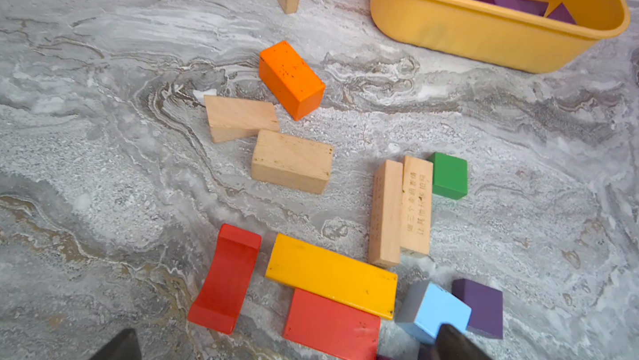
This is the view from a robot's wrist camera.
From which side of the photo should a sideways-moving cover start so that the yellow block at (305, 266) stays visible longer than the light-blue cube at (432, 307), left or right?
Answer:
right
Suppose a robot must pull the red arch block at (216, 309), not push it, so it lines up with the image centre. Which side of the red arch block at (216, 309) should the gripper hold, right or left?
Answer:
right
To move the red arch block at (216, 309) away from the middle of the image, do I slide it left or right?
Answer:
left
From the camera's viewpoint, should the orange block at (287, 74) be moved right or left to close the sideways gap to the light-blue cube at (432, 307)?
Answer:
right
